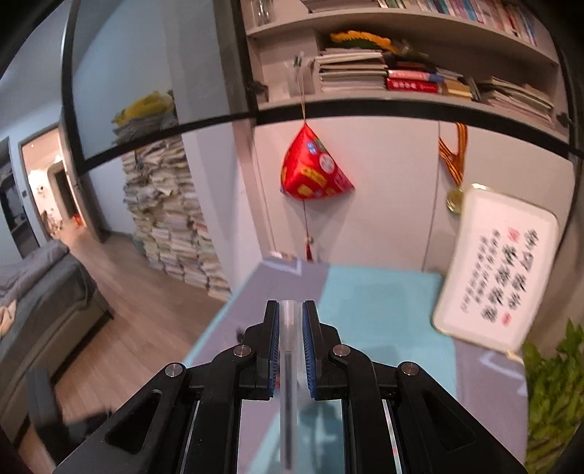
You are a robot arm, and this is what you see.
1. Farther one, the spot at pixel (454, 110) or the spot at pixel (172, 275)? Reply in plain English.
The spot at pixel (172, 275) lies farther out.
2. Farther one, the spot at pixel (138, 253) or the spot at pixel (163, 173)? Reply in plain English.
The spot at pixel (138, 253) lies farther out.
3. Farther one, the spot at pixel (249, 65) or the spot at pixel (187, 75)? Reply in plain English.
The spot at pixel (249, 65) lies farther out.
